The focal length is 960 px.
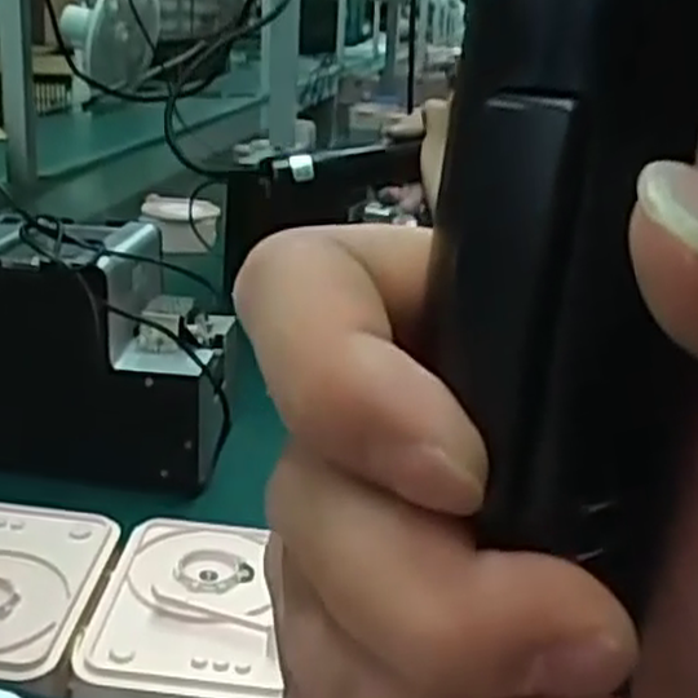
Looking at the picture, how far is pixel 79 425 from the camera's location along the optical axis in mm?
578

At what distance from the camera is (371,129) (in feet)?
8.10

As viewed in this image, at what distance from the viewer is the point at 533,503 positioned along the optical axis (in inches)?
4.96

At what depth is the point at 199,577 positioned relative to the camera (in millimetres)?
448

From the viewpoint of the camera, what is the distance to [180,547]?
0.47 m

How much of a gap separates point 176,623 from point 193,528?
7.1 centimetres

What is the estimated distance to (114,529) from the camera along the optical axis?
478mm

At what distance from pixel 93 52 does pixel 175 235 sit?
1728 millimetres

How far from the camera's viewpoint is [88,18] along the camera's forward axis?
2.55 metres

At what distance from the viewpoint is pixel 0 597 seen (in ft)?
1.36

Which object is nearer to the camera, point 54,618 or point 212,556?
point 54,618

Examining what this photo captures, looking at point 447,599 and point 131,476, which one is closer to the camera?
point 447,599

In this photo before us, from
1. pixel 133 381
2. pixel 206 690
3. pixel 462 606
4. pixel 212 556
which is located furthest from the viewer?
pixel 133 381

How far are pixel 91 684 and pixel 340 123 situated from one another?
2116mm

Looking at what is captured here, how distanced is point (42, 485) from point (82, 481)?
2.6cm

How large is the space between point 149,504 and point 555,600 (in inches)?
19.79

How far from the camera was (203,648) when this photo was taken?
40.1 centimetres

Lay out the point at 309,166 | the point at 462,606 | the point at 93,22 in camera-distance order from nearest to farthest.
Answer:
the point at 462,606 < the point at 309,166 < the point at 93,22

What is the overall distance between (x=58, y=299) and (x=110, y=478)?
12.1 centimetres

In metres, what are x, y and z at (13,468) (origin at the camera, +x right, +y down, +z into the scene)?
(-0.210, 0.075, 0.593)

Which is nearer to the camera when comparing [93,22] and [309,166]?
[309,166]

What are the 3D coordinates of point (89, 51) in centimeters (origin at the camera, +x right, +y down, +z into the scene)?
(-73.9, -85.0, 265.8)

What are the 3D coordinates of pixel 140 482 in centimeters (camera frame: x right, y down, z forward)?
(-13.0, 8.3, 59.1)
